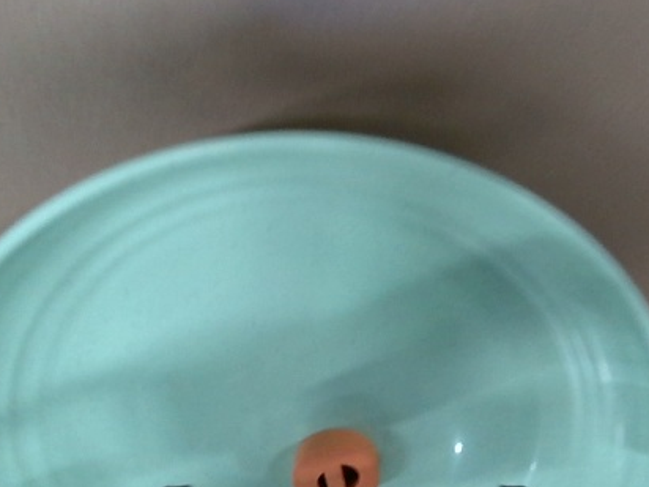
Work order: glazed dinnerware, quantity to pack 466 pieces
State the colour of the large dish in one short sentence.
The dish is a light teal green.

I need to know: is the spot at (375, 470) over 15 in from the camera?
No

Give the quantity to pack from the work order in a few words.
466 pieces

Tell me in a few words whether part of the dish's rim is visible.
Yes, it is visible.

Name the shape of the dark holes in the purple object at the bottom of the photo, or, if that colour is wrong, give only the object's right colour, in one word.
Orange

